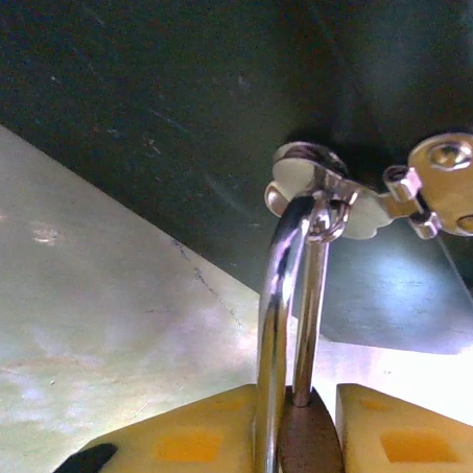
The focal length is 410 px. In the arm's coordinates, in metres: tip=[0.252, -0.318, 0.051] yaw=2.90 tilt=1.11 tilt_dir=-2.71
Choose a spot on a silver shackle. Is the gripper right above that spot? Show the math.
Silver shackle: pixel (280, 313)
Where the gripper would land: (190, 360)
Gap right in the picture ≈ -0.032 m, ignoring height (the point only appears right of the landing spot because of the viewpoint)
Gap up in the picture ≈ 0.017 m
Picture right, in the arm's axes = (cos(yaw), sin(yaw)) = (cos(2.90), sin(2.90)) = (-0.971, 0.239)
Picture up, in the arm's axes = (-sin(yaw), cos(yaw)) = (-0.239, -0.971)
Move = gap right * picture right + gap up * picture up = -0.032 * (-0.971, 0.239) + 0.017 * (-0.239, -0.971) = (0.027, -0.024) m
Goal = tip + move = (0.252, -0.318) + (0.027, -0.024) = (0.279, -0.342) m
Distance to move = sqrt(0.027^2 + (-0.024)^2) = 0.036 m
Lined up (within 0.02 m)? 0.036 >= 0.02, so no
